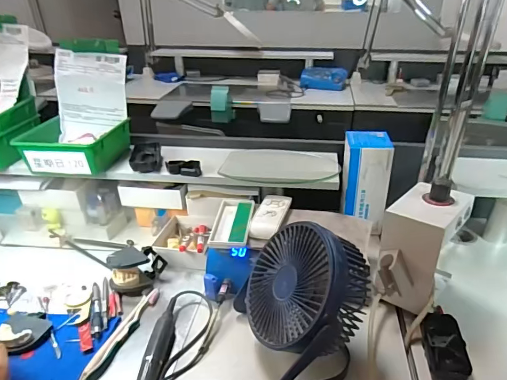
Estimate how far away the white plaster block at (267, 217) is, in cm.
67.1
